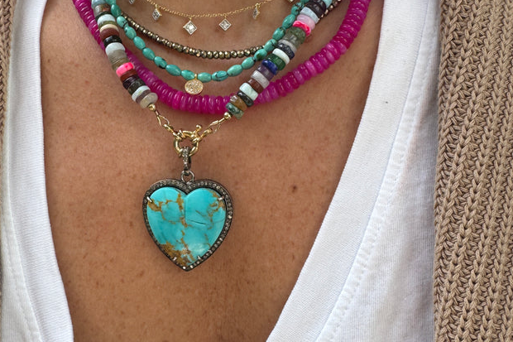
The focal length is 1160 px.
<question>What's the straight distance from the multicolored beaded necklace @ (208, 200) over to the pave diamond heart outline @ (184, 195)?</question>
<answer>Approximately 0.3 inches.</answer>
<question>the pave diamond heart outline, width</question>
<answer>Approximately 1.3 inches.</answer>
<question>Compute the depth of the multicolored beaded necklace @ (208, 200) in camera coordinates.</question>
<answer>Approximately 16.7 inches.</answer>
